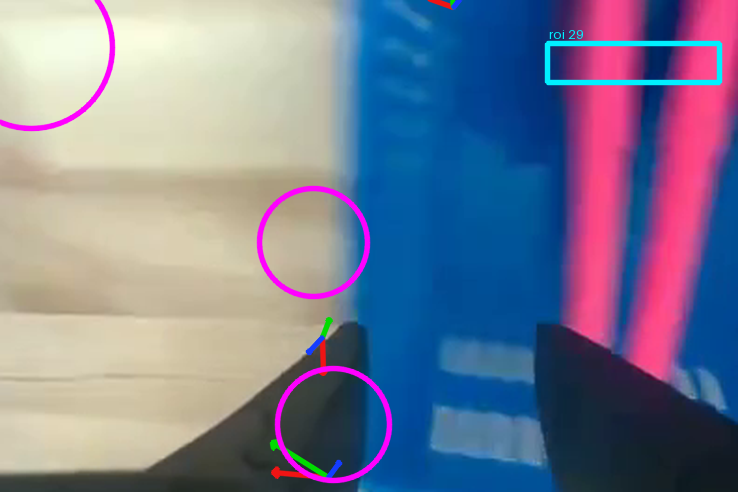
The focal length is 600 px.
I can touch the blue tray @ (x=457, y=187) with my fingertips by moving one centimetre to the right, one centimetre up and six centimetres forward.
